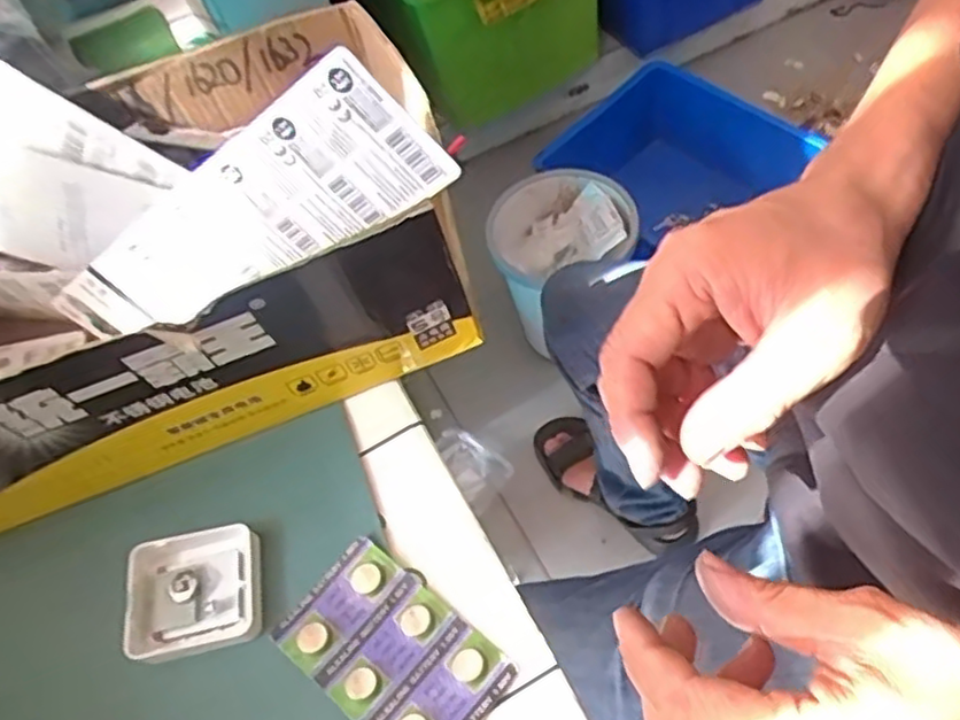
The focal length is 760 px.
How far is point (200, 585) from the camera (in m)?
0.287
